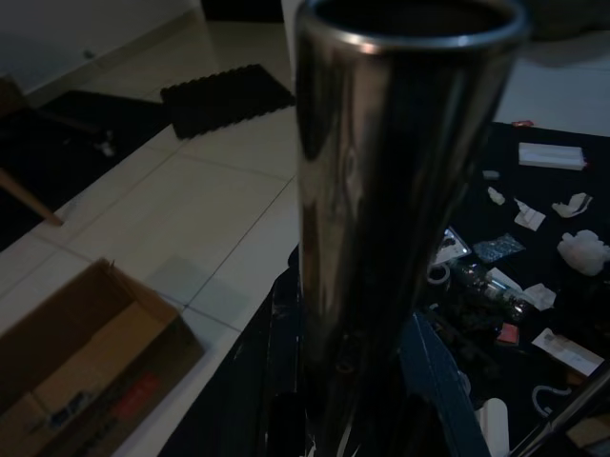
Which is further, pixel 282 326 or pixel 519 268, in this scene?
pixel 519 268

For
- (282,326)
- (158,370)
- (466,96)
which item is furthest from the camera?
(158,370)

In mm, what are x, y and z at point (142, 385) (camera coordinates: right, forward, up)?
(-316, 703, -291)

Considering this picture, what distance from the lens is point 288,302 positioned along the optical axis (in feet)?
0.250

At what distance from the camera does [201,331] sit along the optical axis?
2.856 feet

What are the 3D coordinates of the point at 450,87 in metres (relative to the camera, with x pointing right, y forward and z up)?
(0.016, 0.045, 0.017)

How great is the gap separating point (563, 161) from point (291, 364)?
4.320 feet

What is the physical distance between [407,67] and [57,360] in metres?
1.017

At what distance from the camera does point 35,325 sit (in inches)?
30.17

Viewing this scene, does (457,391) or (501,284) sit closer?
(457,391)

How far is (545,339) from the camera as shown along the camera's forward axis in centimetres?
74.2

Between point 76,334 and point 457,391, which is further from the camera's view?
point 76,334

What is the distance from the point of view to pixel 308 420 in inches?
2.83

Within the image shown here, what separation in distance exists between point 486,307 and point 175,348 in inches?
24.92

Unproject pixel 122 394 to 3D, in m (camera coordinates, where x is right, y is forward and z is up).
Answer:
(-0.337, 0.670, -0.295)

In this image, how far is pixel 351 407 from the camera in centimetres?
6.7

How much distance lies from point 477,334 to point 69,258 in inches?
43.24

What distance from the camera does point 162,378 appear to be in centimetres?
74.3

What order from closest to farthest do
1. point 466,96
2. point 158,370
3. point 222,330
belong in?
point 466,96 < point 158,370 < point 222,330

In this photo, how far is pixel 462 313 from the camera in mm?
802

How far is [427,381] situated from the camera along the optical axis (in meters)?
0.062

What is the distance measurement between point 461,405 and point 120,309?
3.276 ft

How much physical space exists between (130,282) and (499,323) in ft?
2.541
